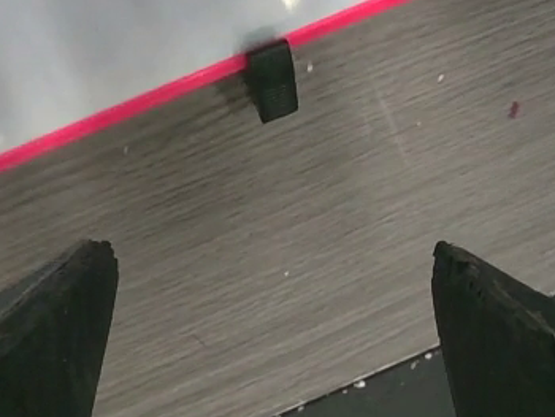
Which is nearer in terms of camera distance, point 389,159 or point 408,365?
point 389,159

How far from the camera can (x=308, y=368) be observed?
25.4 centimetres

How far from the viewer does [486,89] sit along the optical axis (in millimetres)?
233

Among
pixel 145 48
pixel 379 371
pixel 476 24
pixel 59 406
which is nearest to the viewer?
pixel 59 406

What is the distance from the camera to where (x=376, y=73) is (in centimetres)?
22.4

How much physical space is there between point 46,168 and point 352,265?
0.118 meters

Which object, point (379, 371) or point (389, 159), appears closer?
point (389, 159)

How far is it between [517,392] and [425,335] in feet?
0.537

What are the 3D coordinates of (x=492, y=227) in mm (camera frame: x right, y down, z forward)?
(87, 8, 250)

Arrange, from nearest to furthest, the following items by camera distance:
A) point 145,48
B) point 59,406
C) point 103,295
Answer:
point 59,406 < point 103,295 < point 145,48

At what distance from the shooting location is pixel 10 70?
168 mm

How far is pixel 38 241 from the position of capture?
22.0cm

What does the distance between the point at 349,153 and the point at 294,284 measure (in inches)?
2.17

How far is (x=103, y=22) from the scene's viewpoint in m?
0.167

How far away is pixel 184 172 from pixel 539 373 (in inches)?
6.06

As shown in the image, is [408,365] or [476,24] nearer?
[476,24]

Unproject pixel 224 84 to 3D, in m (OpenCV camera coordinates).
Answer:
(-0.018, -0.043, 0.215)

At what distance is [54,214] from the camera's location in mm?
218

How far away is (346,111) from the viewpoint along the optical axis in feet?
0.741

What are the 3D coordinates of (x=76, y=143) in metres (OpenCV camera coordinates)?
(-0.069, -0.022, 0.213)

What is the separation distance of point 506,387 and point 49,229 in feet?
0.547

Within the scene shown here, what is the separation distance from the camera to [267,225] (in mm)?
233

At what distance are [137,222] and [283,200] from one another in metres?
0.053
